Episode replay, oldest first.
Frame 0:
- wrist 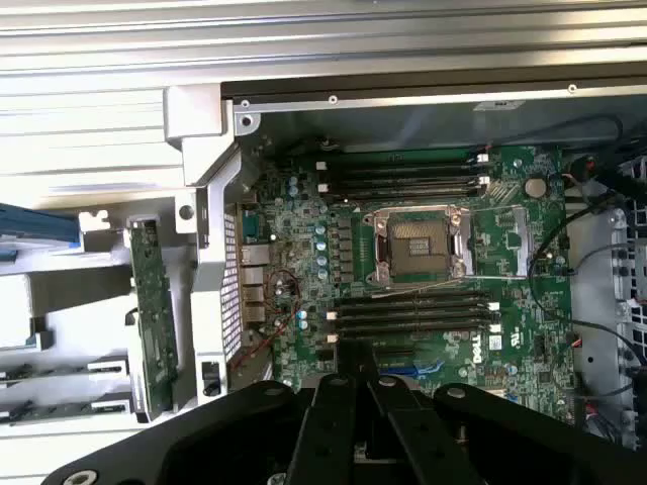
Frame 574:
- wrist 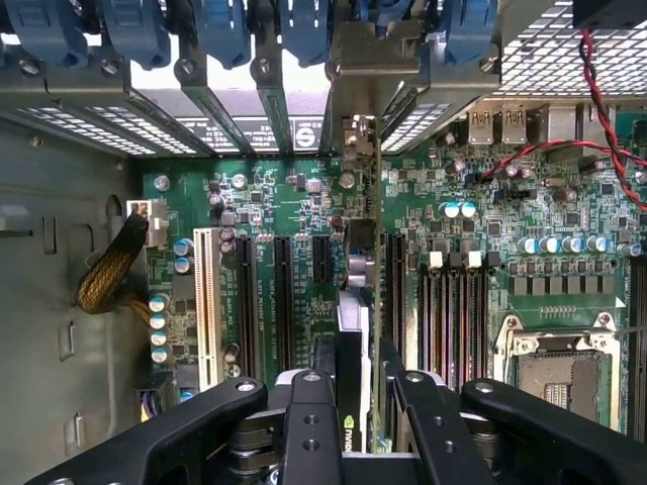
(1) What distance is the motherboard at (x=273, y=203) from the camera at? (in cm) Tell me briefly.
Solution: Somewhere near 22 cm.
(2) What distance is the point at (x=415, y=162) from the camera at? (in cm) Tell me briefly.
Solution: About 22 cm from the camera.
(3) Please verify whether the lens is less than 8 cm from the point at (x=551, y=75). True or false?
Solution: false
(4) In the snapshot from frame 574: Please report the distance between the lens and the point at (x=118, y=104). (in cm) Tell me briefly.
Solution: 12 cm or so.
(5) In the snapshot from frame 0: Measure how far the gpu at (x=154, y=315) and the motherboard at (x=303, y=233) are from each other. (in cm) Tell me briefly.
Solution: I get 15 cm.
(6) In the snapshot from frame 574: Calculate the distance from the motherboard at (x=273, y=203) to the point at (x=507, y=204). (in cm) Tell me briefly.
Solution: Approximately 13 cm.
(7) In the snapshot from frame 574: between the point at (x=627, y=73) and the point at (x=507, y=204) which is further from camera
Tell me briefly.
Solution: I think the point at (x=507, y=204).
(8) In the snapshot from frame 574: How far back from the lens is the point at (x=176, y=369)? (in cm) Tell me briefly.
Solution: The point at (x=176, y=369) sits about 22 cm away.
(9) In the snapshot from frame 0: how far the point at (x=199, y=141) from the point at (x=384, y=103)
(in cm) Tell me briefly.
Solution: The distance is about 11 cm.
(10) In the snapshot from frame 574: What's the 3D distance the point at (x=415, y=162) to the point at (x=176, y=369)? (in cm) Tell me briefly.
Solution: My estimate is 17 cm.
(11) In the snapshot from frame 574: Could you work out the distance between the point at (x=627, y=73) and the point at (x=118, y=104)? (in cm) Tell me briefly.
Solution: They're about 19 cm apart.
